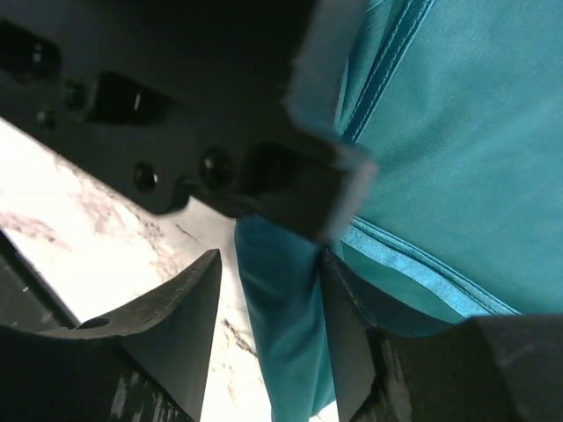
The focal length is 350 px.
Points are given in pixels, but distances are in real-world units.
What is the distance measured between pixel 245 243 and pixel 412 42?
0.350 ft

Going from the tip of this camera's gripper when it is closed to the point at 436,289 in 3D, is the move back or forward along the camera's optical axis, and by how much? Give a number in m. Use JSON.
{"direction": "forward", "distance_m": 0.023}

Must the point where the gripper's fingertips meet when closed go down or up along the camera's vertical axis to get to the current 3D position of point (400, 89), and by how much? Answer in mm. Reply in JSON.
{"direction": "up", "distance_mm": 71}

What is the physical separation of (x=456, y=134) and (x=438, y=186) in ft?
0.077

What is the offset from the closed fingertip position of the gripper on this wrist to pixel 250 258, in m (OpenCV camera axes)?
(-0.009, 0.000, 0.002)

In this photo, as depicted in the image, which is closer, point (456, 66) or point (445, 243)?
point (456, 66)

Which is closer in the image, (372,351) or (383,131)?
(372,351)

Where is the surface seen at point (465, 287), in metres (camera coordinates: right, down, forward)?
(0.091, 0.037, 0.171)

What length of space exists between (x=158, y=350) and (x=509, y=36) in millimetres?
168

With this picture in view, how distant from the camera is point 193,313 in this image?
0.336 feet

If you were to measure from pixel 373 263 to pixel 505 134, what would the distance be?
8.1cm

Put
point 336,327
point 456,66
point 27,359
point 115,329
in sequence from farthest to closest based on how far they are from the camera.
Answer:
point 456,66
point 336,327
point 115,329
point 27,359

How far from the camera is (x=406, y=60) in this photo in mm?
140

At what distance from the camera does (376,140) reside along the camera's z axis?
0.150 m

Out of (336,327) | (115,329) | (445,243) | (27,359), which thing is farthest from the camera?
(445,243)

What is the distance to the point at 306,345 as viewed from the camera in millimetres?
161

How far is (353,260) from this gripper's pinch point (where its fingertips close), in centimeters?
4.4

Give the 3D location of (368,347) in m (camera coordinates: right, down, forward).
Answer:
(0.016, 0.025, 0.064)

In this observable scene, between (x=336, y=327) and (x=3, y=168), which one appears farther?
(x=3, y=168)

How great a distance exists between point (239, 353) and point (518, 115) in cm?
17.5

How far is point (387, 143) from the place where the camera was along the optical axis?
15.0 cm

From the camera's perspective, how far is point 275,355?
0.163 m

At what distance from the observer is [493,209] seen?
0.159 meters

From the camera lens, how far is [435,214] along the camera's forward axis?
16.0cm

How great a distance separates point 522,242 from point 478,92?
7.6 centimetres

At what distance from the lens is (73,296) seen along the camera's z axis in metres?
0.173

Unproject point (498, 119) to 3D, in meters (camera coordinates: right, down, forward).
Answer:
(0.092, -0.040, 0.147)
